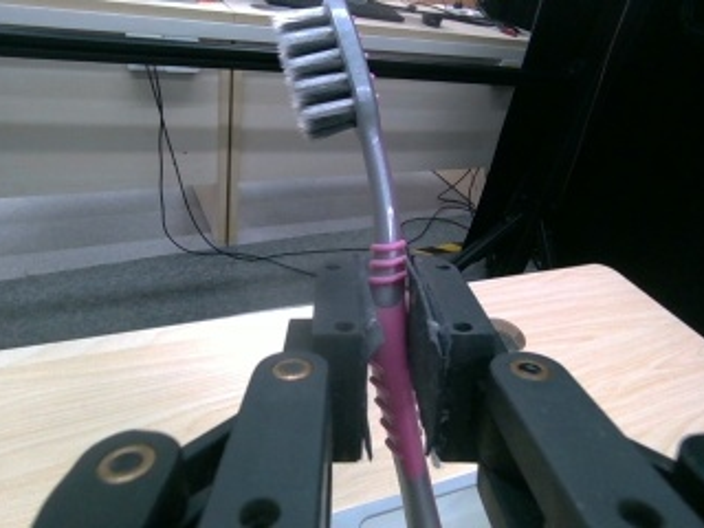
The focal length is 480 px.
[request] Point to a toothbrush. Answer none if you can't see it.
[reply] x=379, y=287
